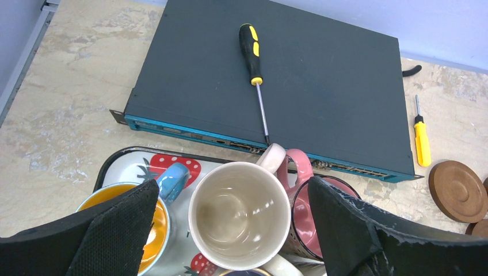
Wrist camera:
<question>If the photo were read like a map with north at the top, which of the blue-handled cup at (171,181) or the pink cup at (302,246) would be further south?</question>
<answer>The pink cup.</answer>
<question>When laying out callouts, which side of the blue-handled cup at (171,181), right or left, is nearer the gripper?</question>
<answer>Right.</answer>
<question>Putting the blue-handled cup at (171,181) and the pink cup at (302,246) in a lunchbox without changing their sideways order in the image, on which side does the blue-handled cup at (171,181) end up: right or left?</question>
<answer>Left.</answer>
